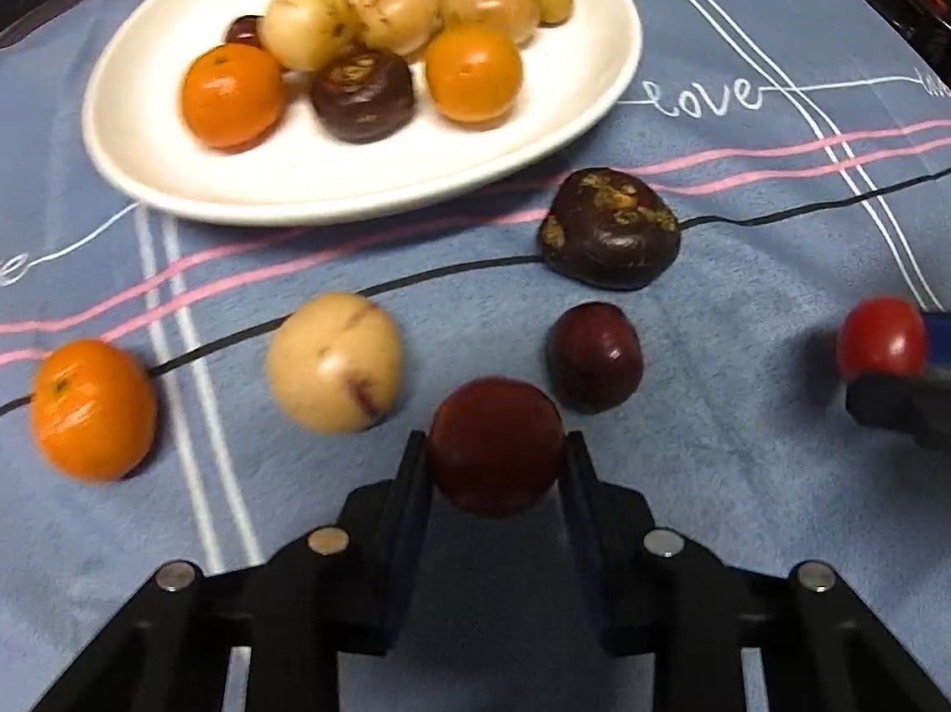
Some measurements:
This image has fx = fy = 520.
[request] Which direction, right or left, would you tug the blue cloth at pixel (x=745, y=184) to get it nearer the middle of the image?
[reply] Left
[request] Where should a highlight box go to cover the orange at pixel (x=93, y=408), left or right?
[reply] Left
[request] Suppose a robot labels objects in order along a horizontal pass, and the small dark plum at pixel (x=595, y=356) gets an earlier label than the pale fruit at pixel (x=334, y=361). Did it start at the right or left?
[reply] Right
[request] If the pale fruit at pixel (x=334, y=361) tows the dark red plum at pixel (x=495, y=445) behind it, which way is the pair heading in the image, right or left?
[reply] Left
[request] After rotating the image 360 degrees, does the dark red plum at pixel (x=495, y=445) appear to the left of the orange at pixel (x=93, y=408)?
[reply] No
